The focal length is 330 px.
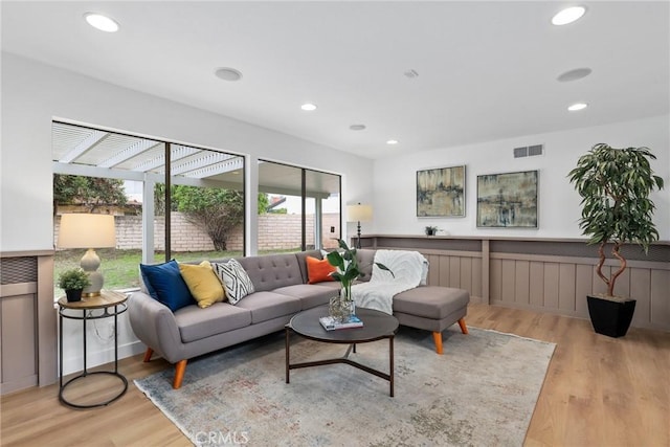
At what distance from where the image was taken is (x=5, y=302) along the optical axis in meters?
2.36

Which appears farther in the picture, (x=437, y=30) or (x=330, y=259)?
(x=330, y=259)

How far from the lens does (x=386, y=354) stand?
9.78 ft

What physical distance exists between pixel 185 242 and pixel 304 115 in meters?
1.93

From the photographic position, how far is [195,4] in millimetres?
1878

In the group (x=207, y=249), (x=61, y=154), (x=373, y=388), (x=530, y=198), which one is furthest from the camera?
(x=530, y=198)

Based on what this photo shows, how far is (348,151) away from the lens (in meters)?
5.54

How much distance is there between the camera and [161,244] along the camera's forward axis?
3.42 m

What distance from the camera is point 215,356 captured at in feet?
9.68

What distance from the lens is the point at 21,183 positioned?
97.3 inches

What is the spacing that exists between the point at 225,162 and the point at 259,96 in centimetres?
112

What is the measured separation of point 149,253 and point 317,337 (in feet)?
7.12

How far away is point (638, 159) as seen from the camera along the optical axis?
10.9ft

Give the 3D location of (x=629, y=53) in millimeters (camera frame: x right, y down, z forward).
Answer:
(2135, -1228, 2398)

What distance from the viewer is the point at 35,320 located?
2.48 meters

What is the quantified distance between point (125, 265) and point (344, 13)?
9.79 feet

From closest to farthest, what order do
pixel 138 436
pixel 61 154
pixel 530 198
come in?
pixel 138 436 → pixel 61 154 → pixel 530 198

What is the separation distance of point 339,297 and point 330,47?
72.3 inches

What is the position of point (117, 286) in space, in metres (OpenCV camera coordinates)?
(-2.08, 0.60, 3.17)

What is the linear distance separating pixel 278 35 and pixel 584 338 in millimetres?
4015

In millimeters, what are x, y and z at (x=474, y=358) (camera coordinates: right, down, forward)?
(1228, 1187, 2910)

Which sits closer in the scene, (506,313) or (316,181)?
(506,313)

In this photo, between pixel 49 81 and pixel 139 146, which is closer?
pixel 49 81
